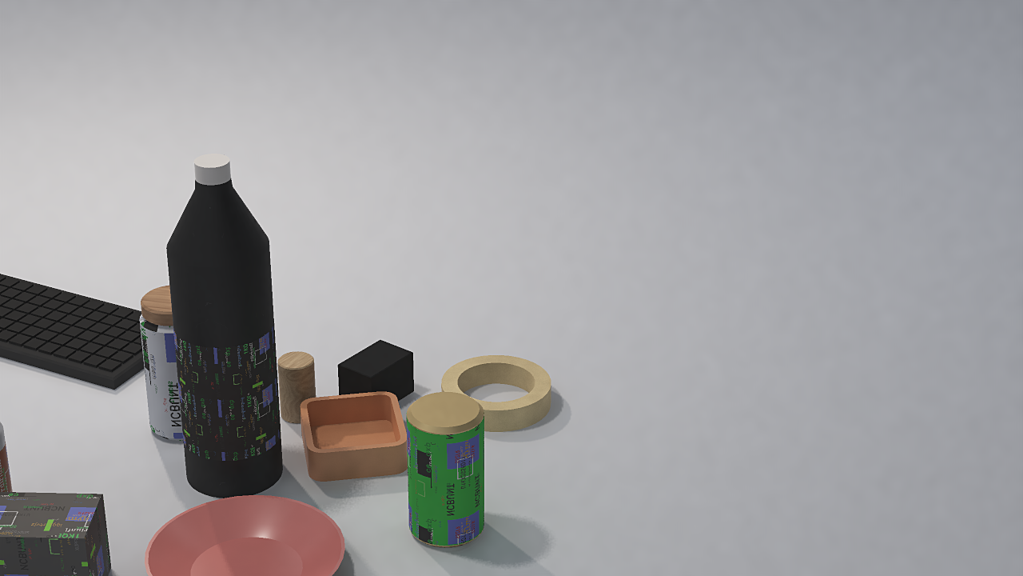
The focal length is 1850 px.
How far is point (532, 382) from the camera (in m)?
1.82
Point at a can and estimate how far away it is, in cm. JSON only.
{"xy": [446, 469], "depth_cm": 155.4}
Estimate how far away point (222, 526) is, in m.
1.60
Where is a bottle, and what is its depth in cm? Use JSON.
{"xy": [224, 339], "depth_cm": 158.7}
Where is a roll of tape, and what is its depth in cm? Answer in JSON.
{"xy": [507, 374], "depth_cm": 183.9}
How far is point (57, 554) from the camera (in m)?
1.48
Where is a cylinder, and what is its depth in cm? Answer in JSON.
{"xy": [295, 383], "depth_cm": 175.4}
